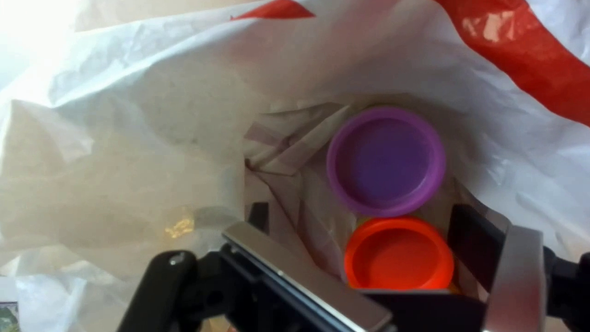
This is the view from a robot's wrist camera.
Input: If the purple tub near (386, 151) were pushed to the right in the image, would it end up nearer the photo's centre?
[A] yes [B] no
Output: [B] no
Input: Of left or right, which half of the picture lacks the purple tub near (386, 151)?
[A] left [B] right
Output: [A] left
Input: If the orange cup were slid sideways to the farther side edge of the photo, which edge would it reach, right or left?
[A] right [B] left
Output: [B] left
